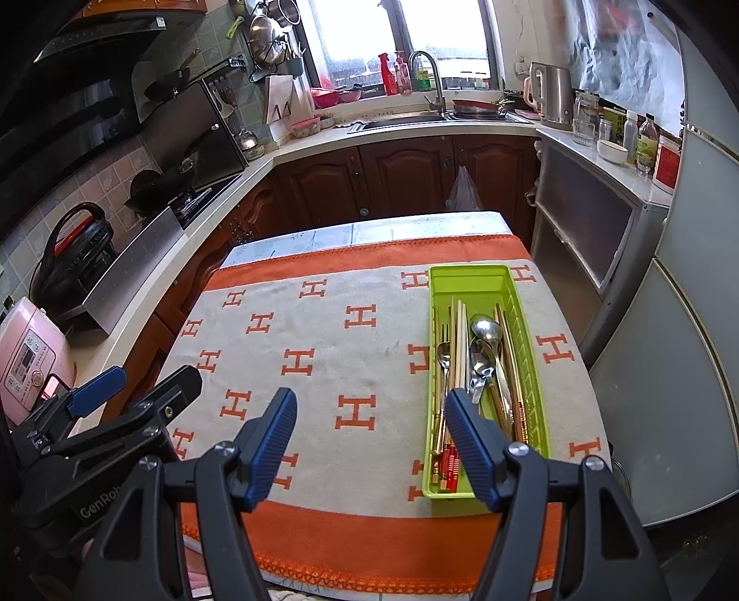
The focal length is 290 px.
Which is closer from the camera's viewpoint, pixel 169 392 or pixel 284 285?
pixel 169 392

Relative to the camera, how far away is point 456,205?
105.3 centimetres

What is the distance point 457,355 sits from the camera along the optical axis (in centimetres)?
31.6

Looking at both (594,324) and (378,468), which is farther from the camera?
(594,324)

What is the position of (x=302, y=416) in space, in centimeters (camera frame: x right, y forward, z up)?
(-8.2, 32.1, -11.8)

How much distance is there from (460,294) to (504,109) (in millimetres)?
1174

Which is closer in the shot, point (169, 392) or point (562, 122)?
point (169, 392)

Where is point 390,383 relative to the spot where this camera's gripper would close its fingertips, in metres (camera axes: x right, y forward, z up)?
(0.023, 0.202, -0.041)

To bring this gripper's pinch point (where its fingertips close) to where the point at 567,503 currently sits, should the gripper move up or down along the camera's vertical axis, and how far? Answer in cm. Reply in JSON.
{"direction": "down", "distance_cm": 2.3}

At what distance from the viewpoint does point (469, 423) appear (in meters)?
0.10

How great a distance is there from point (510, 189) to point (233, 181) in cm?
108.5

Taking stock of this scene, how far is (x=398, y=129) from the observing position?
875mm

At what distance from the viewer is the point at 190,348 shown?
439 mm

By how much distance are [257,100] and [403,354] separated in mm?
1259

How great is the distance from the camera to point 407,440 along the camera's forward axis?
0.28 metres

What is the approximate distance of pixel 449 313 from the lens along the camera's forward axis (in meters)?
0.38

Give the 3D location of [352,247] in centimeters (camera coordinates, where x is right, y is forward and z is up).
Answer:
(-3.5, 53.8, 14.0)

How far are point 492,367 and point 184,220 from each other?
845 mm

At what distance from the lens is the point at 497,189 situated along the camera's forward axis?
100.7cm

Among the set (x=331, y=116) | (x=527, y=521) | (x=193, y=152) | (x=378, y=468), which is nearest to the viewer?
(x=527, y=521)

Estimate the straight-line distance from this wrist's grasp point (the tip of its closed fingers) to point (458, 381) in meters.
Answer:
0.19

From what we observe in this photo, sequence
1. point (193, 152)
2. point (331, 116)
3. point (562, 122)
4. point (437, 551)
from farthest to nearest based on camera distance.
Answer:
1. point (331, 116)
2. point (562, 122)
3. point (193, 152)
4. point (437, 551)

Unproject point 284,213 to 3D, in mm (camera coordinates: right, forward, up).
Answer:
(-366, 1108, 450)

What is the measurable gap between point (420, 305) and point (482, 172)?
88.5 cm

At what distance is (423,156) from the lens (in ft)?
3.12

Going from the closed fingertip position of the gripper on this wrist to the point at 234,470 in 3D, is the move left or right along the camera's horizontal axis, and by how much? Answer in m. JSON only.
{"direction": "left", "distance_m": 0.044}

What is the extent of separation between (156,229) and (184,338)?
0.29 meters
